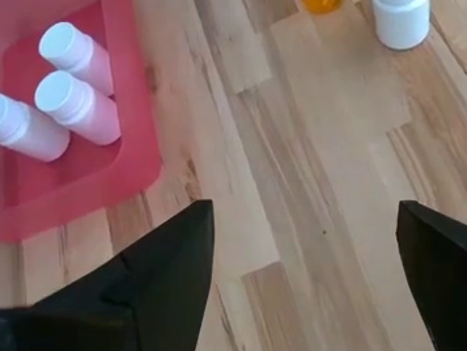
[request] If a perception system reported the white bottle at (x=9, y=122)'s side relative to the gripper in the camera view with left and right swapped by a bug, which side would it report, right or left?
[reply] Right
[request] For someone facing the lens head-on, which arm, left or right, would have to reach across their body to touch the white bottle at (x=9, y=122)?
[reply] Left
